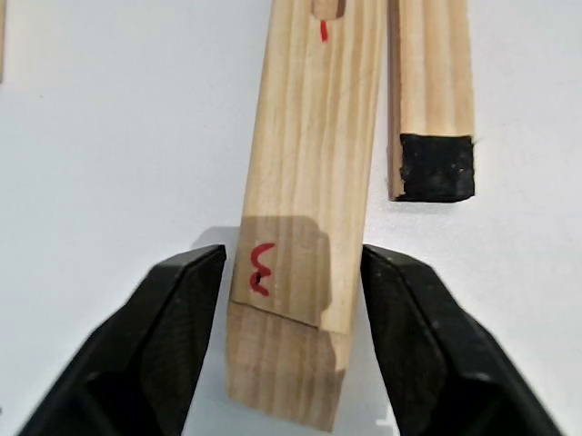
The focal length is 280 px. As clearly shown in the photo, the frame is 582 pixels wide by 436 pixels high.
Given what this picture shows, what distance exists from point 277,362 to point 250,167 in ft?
0.218

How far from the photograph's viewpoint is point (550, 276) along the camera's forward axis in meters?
0.102

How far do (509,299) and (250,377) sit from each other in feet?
0.319

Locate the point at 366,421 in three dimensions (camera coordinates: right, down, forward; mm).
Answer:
(27, 67, 99)

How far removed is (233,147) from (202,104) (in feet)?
0.077

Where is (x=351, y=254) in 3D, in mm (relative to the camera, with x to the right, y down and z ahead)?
(20, 7, 90)

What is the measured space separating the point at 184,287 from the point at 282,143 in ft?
0.186

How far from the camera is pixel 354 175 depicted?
91mm

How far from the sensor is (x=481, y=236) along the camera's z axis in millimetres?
104

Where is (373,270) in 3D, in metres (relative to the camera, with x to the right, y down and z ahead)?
(0.026, 0.011, 0.087)

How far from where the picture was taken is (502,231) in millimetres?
104

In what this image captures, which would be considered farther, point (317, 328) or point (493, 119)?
point (493, 119)

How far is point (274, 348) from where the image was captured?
0.295ft

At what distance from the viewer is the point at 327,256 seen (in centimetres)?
8.9

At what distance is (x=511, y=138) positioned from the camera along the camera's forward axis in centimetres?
10.7

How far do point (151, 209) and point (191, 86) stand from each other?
0.184 ft

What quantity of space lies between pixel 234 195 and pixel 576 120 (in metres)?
0.139

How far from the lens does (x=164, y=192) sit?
11.7 cm

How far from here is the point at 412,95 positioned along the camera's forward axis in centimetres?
10.0
